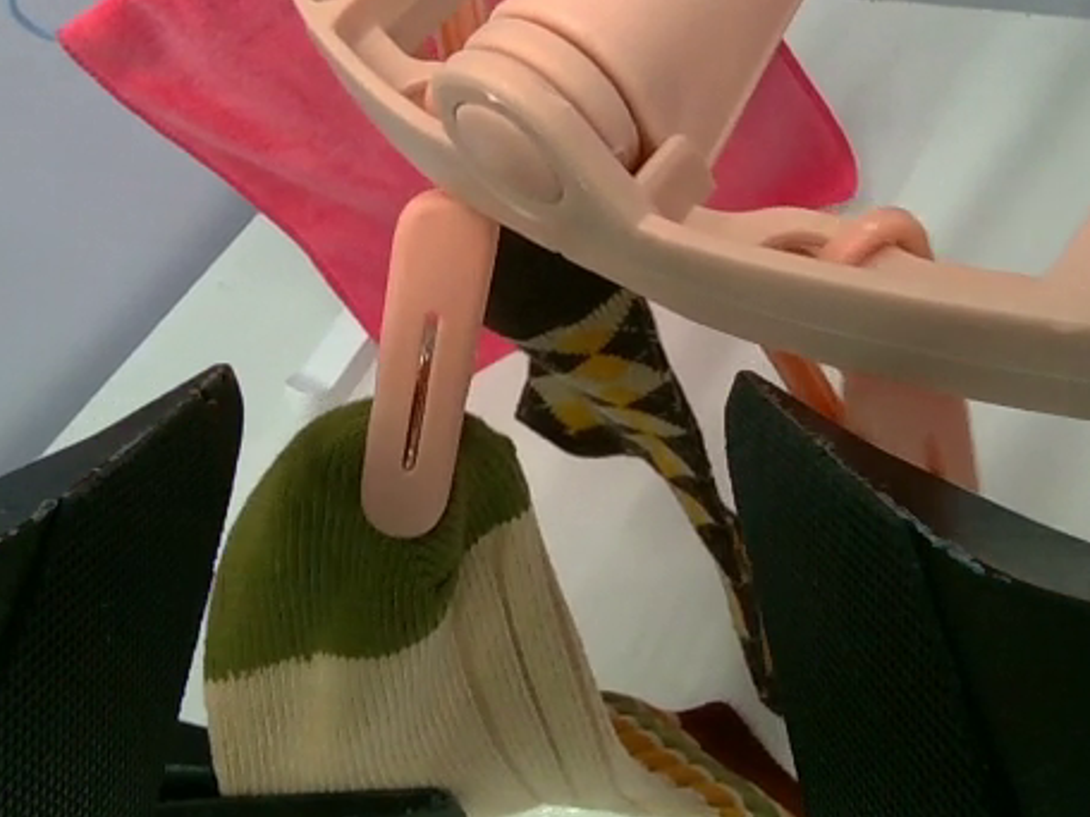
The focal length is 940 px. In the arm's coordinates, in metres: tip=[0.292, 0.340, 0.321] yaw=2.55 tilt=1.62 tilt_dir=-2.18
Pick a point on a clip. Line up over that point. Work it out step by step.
Clip: pixel (443, 240)
Going straight down, the gripper lands at: (481, 398)
Offset right in the picture ≈ 0.003 m
Offset up in the picture ≈ 0.013 m
Picture right, in the arm's axes = (cos(yaw), sin(yaw)) = (cos(2.55), sin(2.55)) = (-0.830, 0.558)
Picture up, in the arm's axes = (-sin(yaw), cos(yaw)) = (-0.558, -0.830)
Move = offset right × picture right + offset up × picture up = 0.003 × (-0.830, 0.558) + 0.013 × (-0.558, -0.830) = (-0.010, -0.009) m
Goal = tip + move = (0.292, 0.340) + (-0.010, -0.009) = (0.282, 0.331) m
Distance to move = √((-0.010)² + (-0.009)²) = 0.013 m
Lined up before moving (within 0.02 m)? 0.013 < 0.02, so yes
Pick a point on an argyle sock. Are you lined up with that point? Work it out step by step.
Argyle sock: pixel (603, 395)
Going straight down, the gripper lands at: (481, 398)
Offset right in the picture ≈ -0.004 m
Offset up in the picture ≈ 0.058 m
Picture right, in the arm's axes = (cos(yaw), sin(yaw)) = (cos(2.55), sin(2.55)) = (-0.830, 0.558)
Picture up, in the arm's axes = (-sin(yaw), cos(yaw)) = (-0.558, -0.830)
Move = offset right × picture right + offset up × picture up = -0.004 × (-0.830, 0.558) + 0.058 × (-0.558, -0.830) = (-0.029, -0.050) m
Goal = tip + move = (0.292, 0.340) + (-0.029, -0.050) = (0.263, 0.290) m
Distance to move = √((-0.029)² + (-0.050)²) = 0.058 m
Lined up (within 0.02 m)? 0.058 ≥ 0.02, so no
